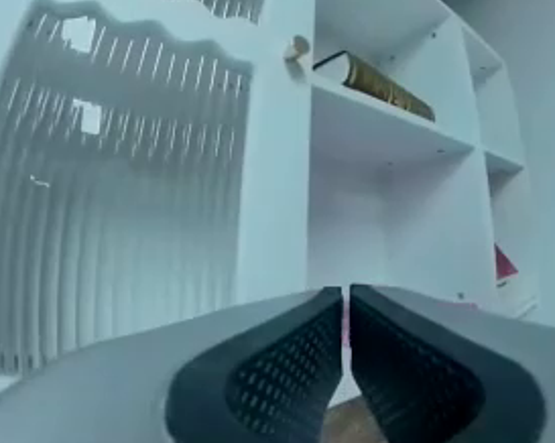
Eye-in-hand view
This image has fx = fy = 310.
The small dark knob at (299,53) is at a depth of 25.4 centimeters.
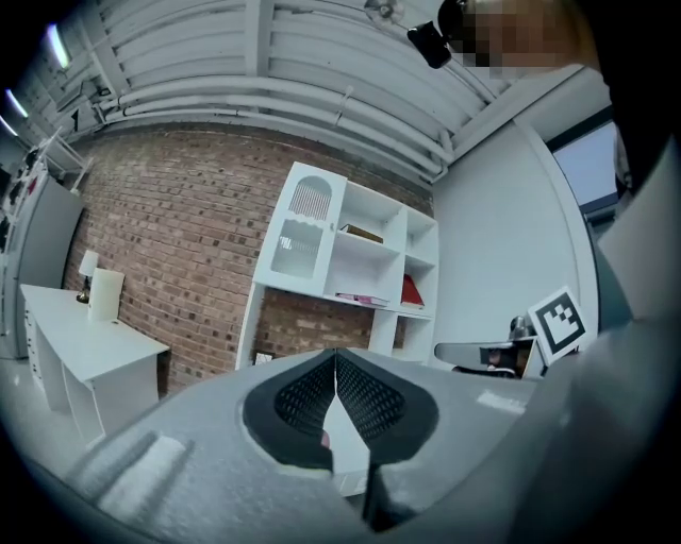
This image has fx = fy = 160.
The door at (302,231) is at a depth of 71.0 centimeters.
